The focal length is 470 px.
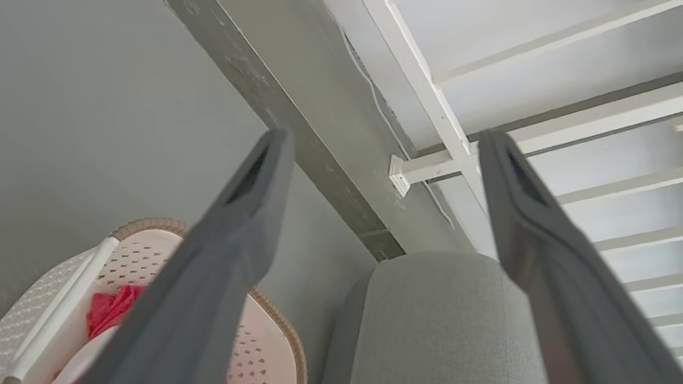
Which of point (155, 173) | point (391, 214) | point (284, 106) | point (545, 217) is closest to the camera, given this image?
point (545, 217)

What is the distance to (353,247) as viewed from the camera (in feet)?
3.160

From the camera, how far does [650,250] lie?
120.8 cm

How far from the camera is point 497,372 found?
0.598 metres

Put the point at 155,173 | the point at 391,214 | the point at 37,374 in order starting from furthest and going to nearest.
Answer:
the point at 391,214 → the point at 155,173 → the point at 37,374

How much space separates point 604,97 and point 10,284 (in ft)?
3.777

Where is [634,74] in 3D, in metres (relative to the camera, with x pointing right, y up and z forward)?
(0.671, 0.265, 0.999)

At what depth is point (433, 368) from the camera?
62.2cm

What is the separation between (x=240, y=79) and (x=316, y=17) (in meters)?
0.264

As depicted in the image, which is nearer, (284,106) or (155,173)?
(155,173)

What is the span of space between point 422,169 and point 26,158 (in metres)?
0.723

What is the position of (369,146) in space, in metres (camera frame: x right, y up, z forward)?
(0.058, 0.097, 0.973)

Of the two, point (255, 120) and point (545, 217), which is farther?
point (255, 120)

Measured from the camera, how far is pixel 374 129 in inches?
40.11

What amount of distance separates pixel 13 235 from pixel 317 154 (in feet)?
1.563

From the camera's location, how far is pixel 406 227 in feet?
3.410

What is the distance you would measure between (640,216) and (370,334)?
0.911 m

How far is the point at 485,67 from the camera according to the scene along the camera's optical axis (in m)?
0.801

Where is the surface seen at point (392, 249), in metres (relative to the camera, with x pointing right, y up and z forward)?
(0.107, -0.117, 1.001)

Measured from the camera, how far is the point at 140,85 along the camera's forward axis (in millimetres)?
603

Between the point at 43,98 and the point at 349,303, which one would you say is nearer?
the point at 43,98

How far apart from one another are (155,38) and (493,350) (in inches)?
24.14

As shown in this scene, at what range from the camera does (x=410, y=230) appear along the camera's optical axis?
1052mm
